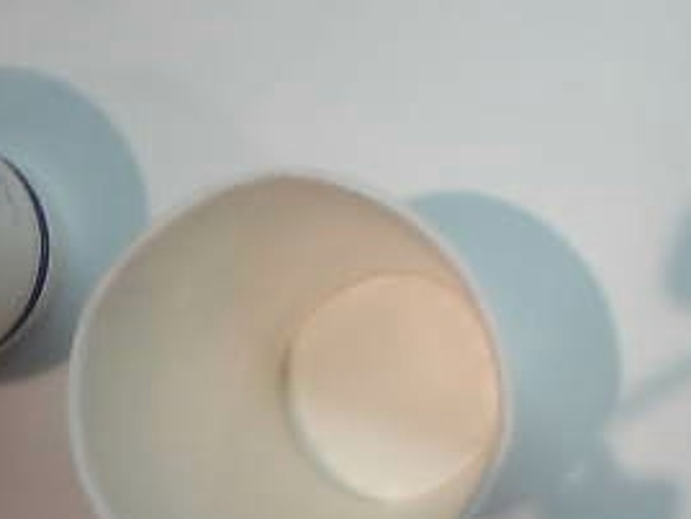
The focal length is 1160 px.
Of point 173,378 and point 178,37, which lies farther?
point 178,37

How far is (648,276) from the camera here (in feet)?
0.869

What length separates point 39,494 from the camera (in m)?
0.297

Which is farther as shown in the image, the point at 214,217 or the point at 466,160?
the point at 466,160

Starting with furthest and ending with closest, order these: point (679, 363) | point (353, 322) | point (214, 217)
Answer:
point (353, 322), point (679, 363), point (214, 217)

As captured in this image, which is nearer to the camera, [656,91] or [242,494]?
[242,494]

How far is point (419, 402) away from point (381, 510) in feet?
0.087

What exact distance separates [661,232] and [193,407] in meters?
0.112

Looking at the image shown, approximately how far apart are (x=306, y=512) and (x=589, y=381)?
0.071m

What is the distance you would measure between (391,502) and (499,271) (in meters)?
0.060

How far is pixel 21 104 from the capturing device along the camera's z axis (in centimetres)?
30.8

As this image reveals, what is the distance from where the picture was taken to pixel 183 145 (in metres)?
0.296

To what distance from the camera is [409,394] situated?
0.276 m

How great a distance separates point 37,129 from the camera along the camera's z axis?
30.6cm

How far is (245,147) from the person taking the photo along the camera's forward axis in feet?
0.958

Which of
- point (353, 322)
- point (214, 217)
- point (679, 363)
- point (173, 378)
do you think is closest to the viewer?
point (214, 217)

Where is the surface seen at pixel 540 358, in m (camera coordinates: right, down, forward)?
(0.045, 0.023, 0.270)

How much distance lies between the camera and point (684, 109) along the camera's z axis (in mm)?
266

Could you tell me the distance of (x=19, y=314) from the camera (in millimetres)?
284

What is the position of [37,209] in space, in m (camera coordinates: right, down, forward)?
(-0.072, -0.012, 0.288)

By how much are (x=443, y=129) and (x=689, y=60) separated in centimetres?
6.0

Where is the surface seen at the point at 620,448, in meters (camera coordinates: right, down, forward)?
(0.063, 0.044, 0.263)
